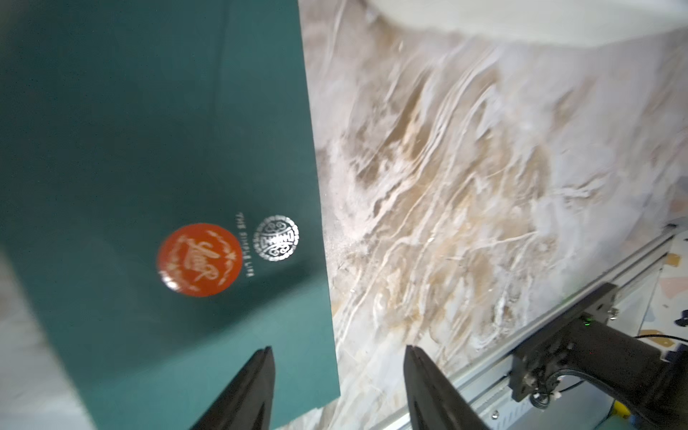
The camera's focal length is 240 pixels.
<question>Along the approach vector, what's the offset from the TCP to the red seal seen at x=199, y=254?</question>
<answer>0.8 inches</answer>
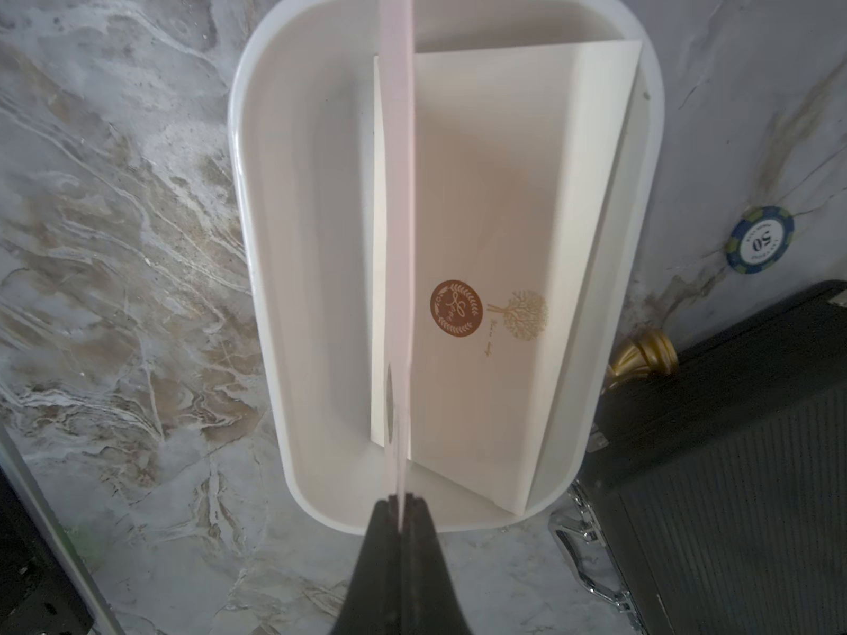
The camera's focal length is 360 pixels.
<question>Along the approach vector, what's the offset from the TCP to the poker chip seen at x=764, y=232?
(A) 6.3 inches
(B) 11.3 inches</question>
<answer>A</answer>
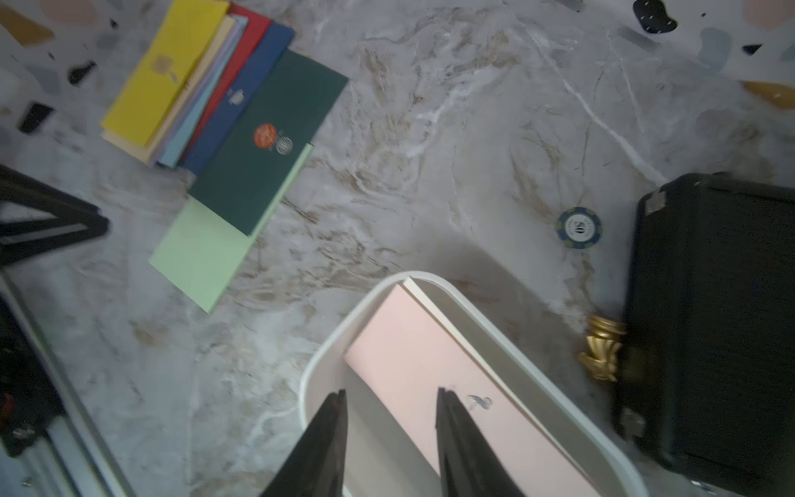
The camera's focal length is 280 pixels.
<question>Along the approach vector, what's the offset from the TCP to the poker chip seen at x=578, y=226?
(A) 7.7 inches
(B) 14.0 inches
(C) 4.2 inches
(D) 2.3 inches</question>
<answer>A</answer>
